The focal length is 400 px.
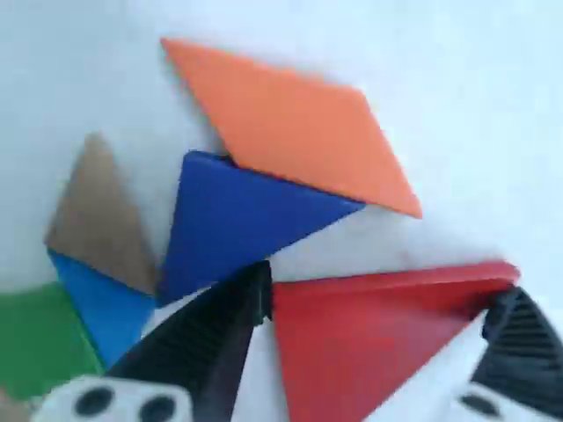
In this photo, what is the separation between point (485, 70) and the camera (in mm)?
103

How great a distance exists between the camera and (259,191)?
0.369ft

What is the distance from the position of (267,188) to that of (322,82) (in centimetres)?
3.2

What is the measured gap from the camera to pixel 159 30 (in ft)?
0.34

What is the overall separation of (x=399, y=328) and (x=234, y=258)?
57 millimetres

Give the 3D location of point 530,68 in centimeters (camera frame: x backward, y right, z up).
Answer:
(-10.2, 6.5, 3.5)

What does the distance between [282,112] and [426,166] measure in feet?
0.14

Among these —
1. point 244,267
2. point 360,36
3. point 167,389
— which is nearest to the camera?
point 167,389

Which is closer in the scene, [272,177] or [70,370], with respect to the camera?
[272,177]

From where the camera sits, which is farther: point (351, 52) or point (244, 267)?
point (244, 267)

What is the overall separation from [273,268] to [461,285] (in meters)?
0.06

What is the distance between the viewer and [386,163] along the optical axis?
0.367 feet

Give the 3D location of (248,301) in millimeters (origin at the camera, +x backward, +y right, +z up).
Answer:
(-110, -8, -27)

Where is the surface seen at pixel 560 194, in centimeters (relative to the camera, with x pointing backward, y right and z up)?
(-11.4, 8.1, 0.3)

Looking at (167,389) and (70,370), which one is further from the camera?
(70,370)

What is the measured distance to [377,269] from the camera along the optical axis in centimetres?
12.8

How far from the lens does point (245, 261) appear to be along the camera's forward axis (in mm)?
122

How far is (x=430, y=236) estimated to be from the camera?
0.12 metres

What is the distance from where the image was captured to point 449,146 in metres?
0.11

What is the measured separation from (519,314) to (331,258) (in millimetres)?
52

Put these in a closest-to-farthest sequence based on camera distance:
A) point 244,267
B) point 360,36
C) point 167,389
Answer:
point 167,389, point 360,36, point 244,267

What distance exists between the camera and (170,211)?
0.404ft
